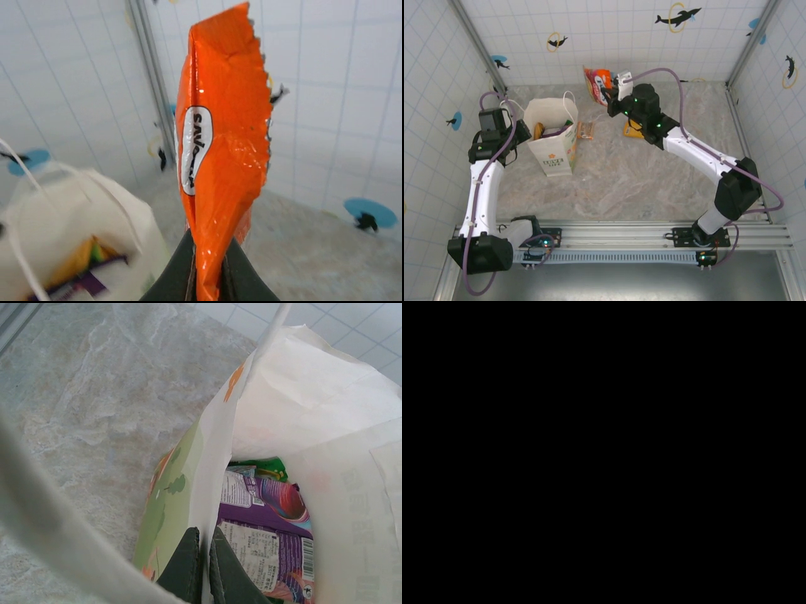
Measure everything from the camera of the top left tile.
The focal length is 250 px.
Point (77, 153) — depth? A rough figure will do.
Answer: 620 mm
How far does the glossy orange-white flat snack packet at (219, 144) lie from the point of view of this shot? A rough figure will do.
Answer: 72 mm
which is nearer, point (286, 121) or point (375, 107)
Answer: point (375, 107)
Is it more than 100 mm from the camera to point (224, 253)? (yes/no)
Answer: no
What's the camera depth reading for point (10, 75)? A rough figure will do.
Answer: 484 mm
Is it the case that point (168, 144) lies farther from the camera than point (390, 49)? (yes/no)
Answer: yes
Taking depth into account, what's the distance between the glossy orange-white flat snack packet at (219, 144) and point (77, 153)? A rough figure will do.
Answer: 637 mm
